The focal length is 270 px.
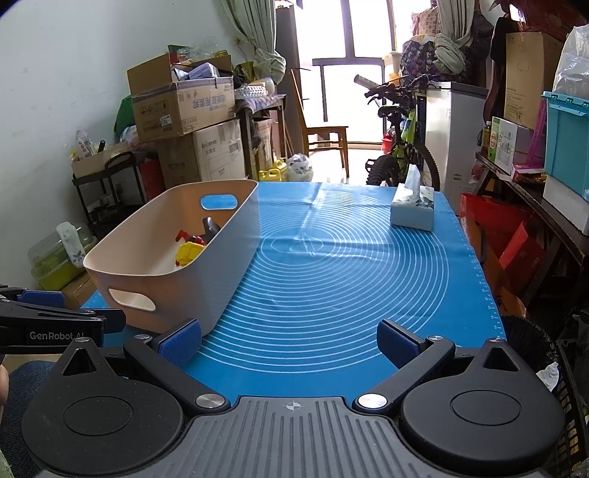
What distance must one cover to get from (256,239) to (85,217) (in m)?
1.219

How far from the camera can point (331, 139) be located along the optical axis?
257.7 cm

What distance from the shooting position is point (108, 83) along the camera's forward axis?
109.1cm

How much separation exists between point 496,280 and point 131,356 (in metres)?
0.914

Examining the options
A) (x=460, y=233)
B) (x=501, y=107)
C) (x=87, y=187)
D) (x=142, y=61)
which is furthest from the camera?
(x=142, y=61)

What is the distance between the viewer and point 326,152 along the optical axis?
8.824 ft

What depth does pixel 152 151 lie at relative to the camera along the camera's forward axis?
1.179m

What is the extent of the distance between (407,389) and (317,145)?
277.9 cm

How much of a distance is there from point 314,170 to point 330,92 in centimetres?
133.4

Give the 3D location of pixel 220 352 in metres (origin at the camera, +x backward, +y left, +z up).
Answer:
(-0.319, 0.091, -0.115)

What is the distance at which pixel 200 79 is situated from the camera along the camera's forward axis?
972 millimetres

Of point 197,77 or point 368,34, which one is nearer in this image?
point 197,77

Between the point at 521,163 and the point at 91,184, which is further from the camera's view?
the point at 91,184

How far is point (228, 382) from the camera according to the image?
282mm

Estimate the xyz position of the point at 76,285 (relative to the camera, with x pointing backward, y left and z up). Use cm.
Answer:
(-83.4, 85.8, -10.6)

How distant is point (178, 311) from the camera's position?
0.296 m

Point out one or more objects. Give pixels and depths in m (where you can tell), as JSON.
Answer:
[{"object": "tissue box", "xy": [412, 211], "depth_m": 0.511}, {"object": "yellow cap", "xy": [190, 252]}, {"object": "blue mat", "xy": [350, 265], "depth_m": 0.448}, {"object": "beige plastic bin", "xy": [228, 265], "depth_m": 0.366}]

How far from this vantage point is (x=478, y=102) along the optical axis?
1077 millimetres
